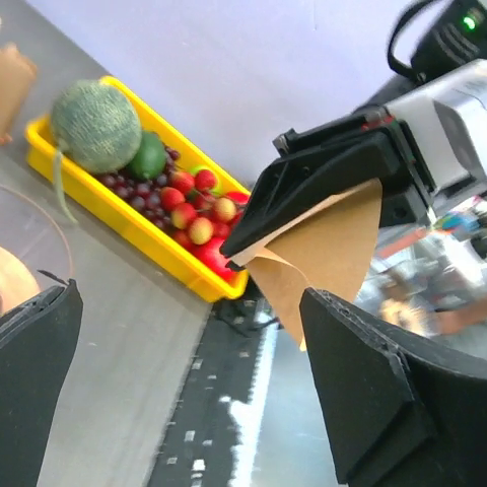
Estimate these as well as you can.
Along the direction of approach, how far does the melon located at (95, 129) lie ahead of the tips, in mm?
roughly 339 millimetres

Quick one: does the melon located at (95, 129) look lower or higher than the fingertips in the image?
higher

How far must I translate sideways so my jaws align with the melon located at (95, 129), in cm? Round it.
left 12 centimetres

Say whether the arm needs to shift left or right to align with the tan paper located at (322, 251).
right

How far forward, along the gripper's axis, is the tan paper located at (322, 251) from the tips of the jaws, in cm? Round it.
roughly 7 centimetres

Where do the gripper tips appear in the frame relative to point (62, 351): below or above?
above

